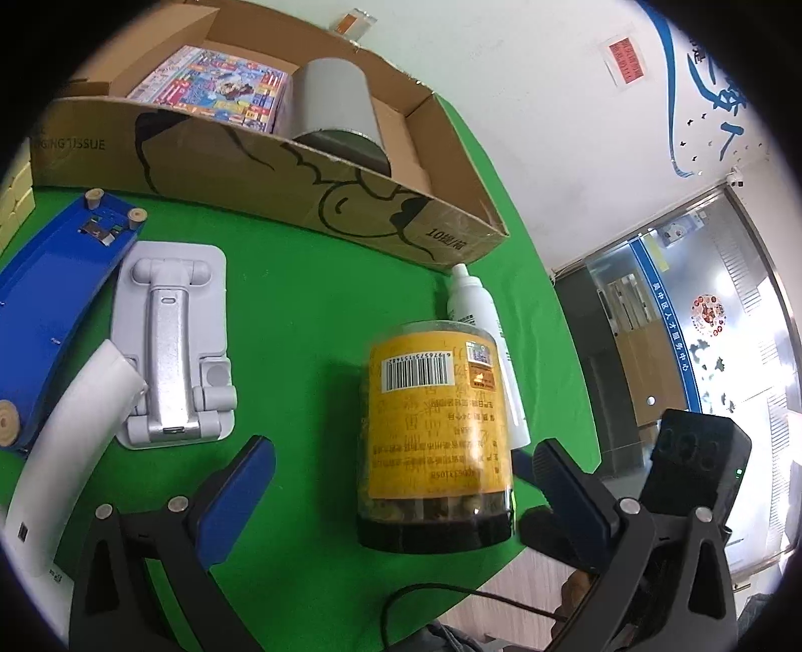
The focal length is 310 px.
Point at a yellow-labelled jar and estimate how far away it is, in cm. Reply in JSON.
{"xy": [435, 432], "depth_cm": 13.4}
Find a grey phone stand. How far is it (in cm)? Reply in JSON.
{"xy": [173, 341], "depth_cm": 11.4}
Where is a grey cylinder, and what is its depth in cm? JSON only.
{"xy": [339, 108], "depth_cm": 15.5}
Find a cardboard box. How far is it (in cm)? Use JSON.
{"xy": [281, 166], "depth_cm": 15.1}
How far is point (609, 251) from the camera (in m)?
1.94
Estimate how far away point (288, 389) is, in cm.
17.2
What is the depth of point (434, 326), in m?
0.15
